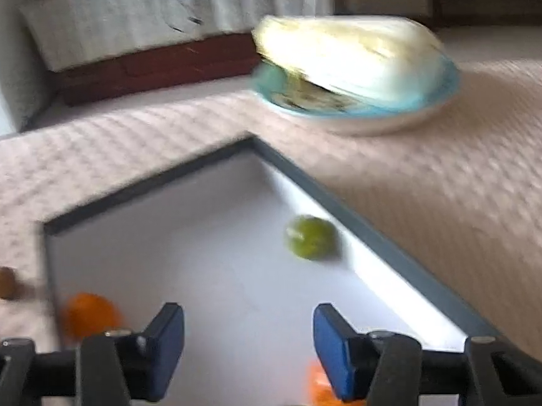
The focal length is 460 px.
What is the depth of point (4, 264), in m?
0.34
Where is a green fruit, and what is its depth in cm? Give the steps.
Location: (310, 237)
Endpoints: (285, 235), (338, 241)
Size in pixels = sqrt((338 - 285)**2 + (241 - 235)**2) = 53 px
Real size ~ 3.3 cm
Distance from the camera = focal length * real size / size in pixels = 460 * 3.3 / 53 = 28.6 cm
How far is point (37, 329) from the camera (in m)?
0.28
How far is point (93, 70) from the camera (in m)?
1.81
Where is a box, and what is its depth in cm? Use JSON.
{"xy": [398, 254], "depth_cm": 22.2}
